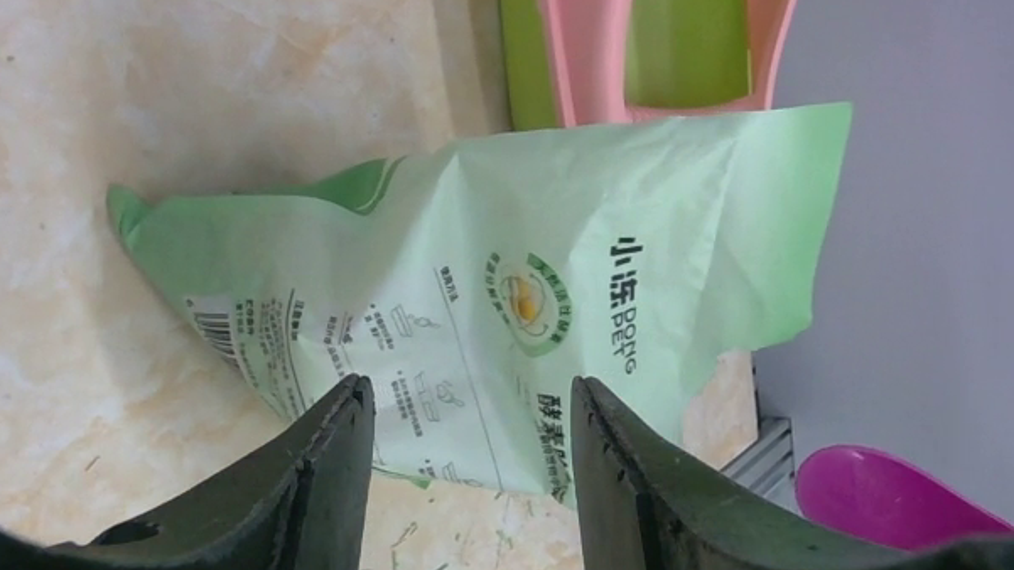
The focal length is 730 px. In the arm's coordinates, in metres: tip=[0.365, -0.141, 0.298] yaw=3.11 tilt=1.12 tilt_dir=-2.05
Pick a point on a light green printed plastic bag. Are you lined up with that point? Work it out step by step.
Light green printed plastic bag: at (507, 263)
Going straight down, the gripper lands at: (93, 371)
Gap right in the image ≈ 0.111 m
Gap up in the image ≈ 0.046 m
Image right, in the arm's axes = (cos(yaw), sin(yaw)) = (cos(3.11), sin(3.11)) = (-1.000, 0.032)
Image up, in the arm's axes = (-sin(yaw), cos(yaw)) = (-0.032, -1.000)
Move = gap right × image right + gap up × image up = 0.111 × (-1.000, 0.032) + 0.046 × (-0.032, -1.000) = (-0.112, -0.042) m
New position = tip + move = (0.365, -0.141) + (-0.112, -0.042) = (0.253, -0.183) m
Distance to move = √((-0.112)² + (-0.042)²) = 0.120 m
Lined up (within 0.02 m)? 0.120 ≥ 0.02, so no
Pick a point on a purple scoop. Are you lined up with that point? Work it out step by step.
Purple scoop: at (864, 491)
Going straight down, the gripper lands at: (93, 371)
Gap right in the image ≈ 0.227 m
Gap up in the image ≈ -0.049 m
Image right, in the arm's axes = (cos(yaw), sin(yaw)) = (cos(3.11), sin(3.11)) = (-1.000, 0.032)
Image up, in the arm's axes = (-sin(yaw), cos(yaw)) = (-0.032, -1.000)
Move = gap right × image right + gap up × image up = 0.227 × (-1.000, 0.032) + (-0.049) × (-0.032, -1.000) = (-0.225, 0.056) m
New position = tip + move = (0.365, -0.141) + (-0.225, 0.056) = (0.140, -0.085) m
Distance to move = √((-0.225)² + 0.056²) = 0.232 m
Lined up (within 0.02 m)? 0.232 ≥ 0.02, so no
